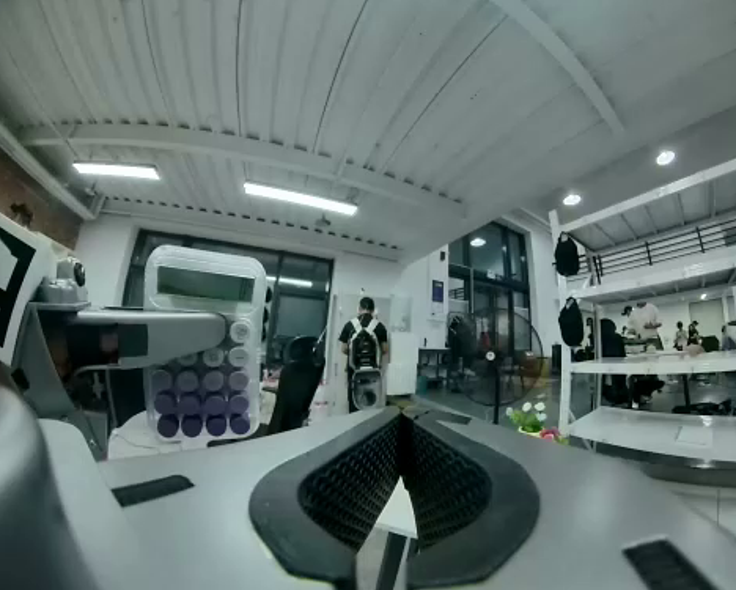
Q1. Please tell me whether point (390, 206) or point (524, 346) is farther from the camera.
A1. point (390, 206)

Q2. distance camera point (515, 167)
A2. 1.91 metres

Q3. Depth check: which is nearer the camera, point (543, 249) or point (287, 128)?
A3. point (287, 128)

